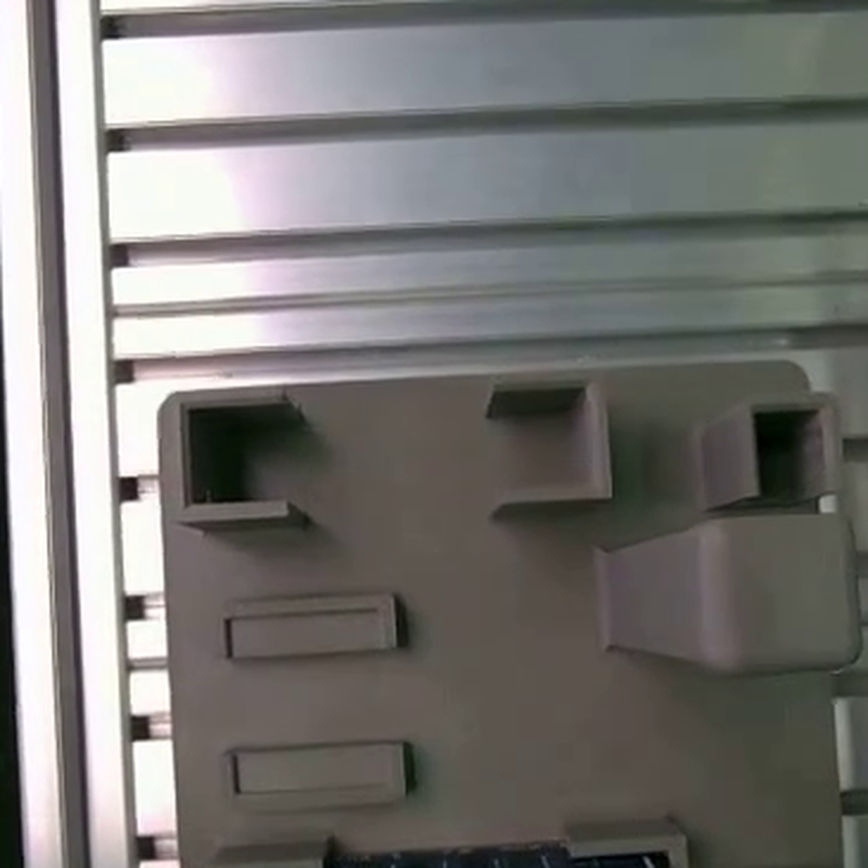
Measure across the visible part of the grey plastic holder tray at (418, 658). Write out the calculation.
Real size ≈ 21.6 cm
Edge pixels: (174, 713), (827, 682)
Size in the image = sqrt((827 - 174)^2 + (713 - 682)^2) = 654 px
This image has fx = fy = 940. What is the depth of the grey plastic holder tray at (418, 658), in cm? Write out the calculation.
Depth = focal length * real size / size in the image = 940 * 21.6 / 654 = 31.0 cm
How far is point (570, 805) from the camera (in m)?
0.31
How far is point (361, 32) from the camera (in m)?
0.32
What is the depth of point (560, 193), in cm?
31.9
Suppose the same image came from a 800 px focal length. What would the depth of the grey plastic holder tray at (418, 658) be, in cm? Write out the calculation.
Depth = focal length * real size / size in the image = 800 * 21.6 / 654 = 26.4 cm
